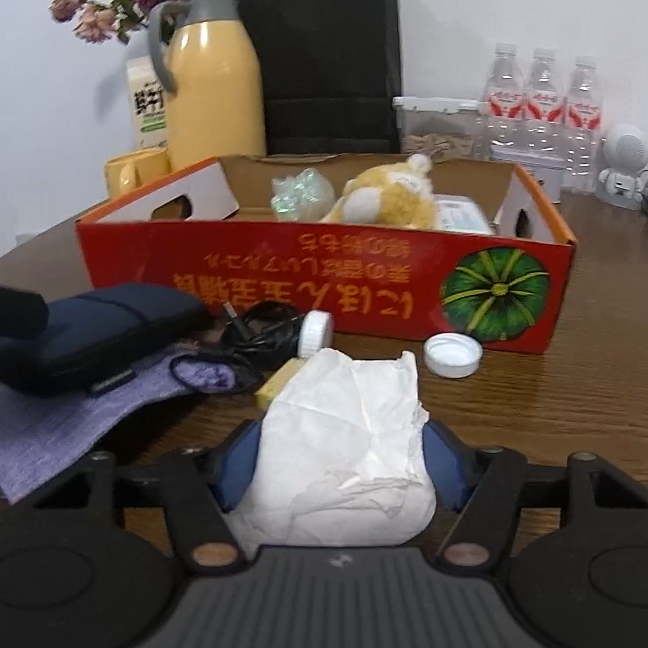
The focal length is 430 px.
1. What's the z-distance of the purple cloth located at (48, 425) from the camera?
14.7cm
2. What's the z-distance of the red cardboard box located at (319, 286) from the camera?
24.3cm
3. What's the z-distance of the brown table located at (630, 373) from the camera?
21.7cm
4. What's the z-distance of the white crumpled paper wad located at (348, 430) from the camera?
12.6cm
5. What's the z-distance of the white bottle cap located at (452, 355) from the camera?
22.1cm
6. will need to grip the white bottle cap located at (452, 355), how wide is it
3.2cm
